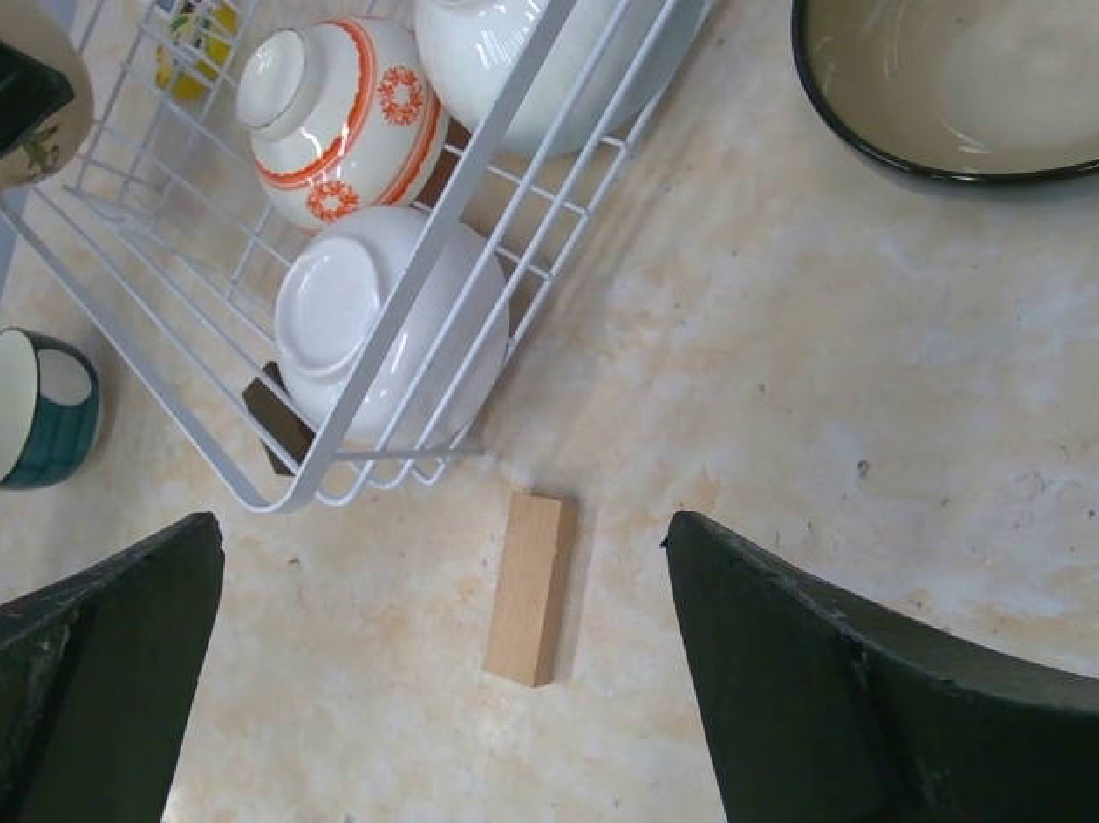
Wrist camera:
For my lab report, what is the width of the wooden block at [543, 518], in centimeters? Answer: 2.7 centimeters.
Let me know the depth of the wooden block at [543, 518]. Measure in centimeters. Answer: 30.6 centimeters.
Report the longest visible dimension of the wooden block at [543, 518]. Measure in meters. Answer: 0.074 meters.
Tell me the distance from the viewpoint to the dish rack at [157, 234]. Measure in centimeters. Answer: 54.2 centimeters.
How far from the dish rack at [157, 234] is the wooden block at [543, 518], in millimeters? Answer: 388 millimeters.
